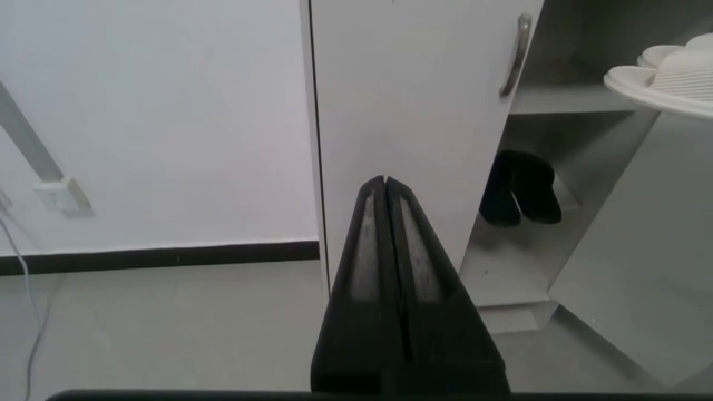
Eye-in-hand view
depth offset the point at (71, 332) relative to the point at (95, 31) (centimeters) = 24
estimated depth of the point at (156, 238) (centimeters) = 84
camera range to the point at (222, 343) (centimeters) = 77
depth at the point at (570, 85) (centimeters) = 53
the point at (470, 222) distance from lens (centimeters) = 53
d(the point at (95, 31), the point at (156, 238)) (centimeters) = 46
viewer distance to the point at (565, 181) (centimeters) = 67
